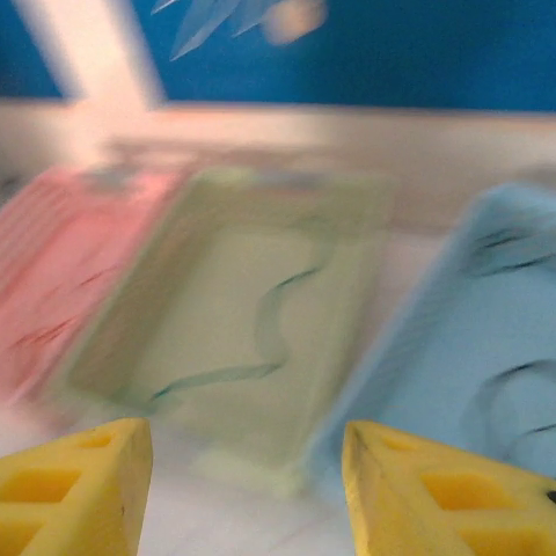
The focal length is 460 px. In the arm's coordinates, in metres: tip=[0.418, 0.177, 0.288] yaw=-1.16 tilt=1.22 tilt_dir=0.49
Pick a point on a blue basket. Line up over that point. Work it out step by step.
Blue basket: at (494, 364)
Spot straight below the gripper: below the picture
Offset right in the picture ≈ 0.150 m
Offset up in the picture ≈ 0.161 m
Picture right, in the arm's axes = (cos(yaw), sin(yaw)) = (cos(-1.16), sin(-1.16)) = (0.399, -0.917)
Picture up, in the arm's axes = (-sin(yaw), cos(yaw)) = (0.917, 0.399)
Move = offset right · picture right + offset up · picture up = 0.150 · (0.399, -0.917) + 0.161 · (0.917, 0.399) = (0.207, -0.073) m
Target = tip + move = (0.418, 0.177) + (0.207, -0.073) = (0.625, 0.104) m
Distance to move = √(0.207² + (-0.073)²) = 0.219 m
Lined up before moving (within 0.02 m)? 0.219 ≥ 0.02, so no
